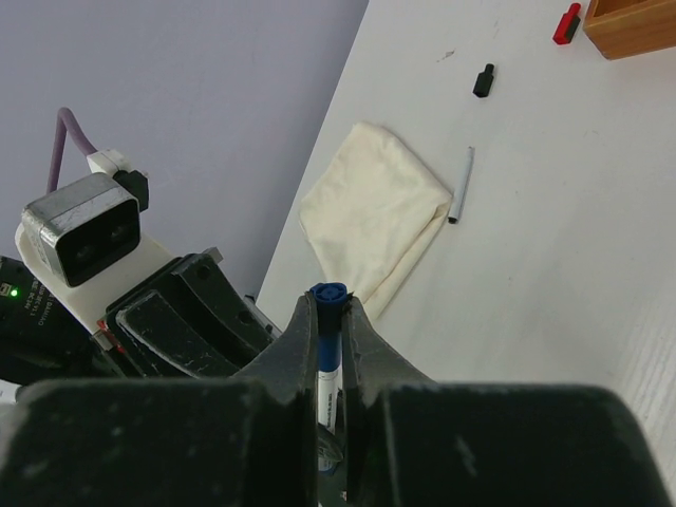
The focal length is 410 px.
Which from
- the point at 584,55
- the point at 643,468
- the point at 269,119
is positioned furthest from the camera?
the point at 269,119

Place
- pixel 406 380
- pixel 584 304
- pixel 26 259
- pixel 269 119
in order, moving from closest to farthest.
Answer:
pixel 406 380, pixel 26 259, pixel 584 304, pixel 269 119

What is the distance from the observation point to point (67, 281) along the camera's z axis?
0.614 ft

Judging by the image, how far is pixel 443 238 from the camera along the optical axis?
43.0cm

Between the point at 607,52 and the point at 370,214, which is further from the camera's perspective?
the point at 370,214

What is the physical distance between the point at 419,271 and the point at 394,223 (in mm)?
67

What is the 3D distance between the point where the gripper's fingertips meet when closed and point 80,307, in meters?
0.131

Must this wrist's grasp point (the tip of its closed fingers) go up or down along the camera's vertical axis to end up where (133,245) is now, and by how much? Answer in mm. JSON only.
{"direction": "up", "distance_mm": 22}

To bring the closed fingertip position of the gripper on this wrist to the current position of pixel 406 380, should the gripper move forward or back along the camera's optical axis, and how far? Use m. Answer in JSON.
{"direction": "back", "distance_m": 0.074}

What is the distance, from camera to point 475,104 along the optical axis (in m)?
0.446

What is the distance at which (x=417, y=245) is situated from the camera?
0.442 metres

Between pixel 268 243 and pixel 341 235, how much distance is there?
0.919 ft

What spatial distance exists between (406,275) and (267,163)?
0.412 m

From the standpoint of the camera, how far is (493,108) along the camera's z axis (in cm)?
42.4

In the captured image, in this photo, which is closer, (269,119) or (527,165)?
(527,165)

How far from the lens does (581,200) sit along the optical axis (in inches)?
12.77

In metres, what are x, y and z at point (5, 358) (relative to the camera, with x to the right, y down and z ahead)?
(-0.186, 0.058, 0.228)

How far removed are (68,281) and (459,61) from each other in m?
0.468

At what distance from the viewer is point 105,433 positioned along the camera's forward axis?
1.26 inches

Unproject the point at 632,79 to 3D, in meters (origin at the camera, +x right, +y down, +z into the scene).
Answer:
(0.229, -0.137, 0.318)

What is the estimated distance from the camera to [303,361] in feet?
0.286

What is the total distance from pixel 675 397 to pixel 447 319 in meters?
0.182

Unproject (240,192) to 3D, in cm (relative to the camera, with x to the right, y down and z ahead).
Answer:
(-17.7, -11.2, 74.5)

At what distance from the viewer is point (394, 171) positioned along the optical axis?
19.87 inches

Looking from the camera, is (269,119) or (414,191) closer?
(414,191)

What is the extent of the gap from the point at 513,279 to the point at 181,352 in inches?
10.89

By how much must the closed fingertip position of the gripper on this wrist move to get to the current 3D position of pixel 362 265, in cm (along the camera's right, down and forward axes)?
(3.2, -0.4, 34.9)
